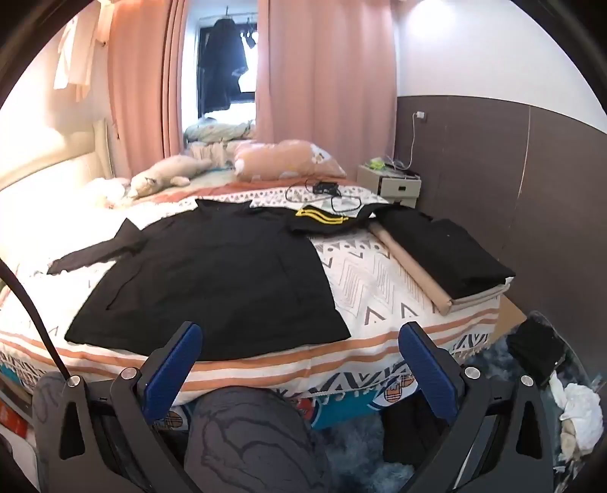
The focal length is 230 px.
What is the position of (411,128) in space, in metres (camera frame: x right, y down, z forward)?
(0.948, -1.116, 1.693)

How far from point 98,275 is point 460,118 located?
1974 mm

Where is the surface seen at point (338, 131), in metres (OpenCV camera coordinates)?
(0.309, -1.037, 1.746)

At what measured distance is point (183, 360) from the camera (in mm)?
90

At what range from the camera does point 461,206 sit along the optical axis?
1.404 metres

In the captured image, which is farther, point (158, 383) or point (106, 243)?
point (106, 243)

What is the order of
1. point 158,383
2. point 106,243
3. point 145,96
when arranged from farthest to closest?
point 145,96 > point 106,243 > point 158,383

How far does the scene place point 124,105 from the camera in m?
1.265

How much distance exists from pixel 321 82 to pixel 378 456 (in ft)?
7.366

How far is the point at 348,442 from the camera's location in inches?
23.44

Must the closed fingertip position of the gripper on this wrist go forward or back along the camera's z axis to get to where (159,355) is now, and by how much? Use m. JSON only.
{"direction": "back", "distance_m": 0.049}

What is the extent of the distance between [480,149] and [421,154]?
0.607 m

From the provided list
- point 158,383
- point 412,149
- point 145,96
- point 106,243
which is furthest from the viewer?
point 412,149

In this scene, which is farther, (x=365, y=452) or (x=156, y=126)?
(x=156, y=126)

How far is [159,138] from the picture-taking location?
1.493 m

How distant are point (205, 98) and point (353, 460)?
2547mm

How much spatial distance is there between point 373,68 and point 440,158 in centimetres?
97.1

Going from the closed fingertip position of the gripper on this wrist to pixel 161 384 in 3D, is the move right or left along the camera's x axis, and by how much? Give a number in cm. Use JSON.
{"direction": "left", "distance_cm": 5.2}

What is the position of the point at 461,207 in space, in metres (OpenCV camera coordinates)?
(1.128, -0.368, 1.406)

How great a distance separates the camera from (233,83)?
1694 millimetres

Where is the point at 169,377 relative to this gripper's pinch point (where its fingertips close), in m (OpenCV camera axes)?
(-0.052, 0.009, -0.053)

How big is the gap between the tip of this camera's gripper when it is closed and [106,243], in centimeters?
52.2

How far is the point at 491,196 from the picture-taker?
1.126m

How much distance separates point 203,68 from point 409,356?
2.429 m

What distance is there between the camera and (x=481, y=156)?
1123mm

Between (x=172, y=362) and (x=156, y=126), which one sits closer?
(x=172, y=362)

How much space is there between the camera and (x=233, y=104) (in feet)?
5.897
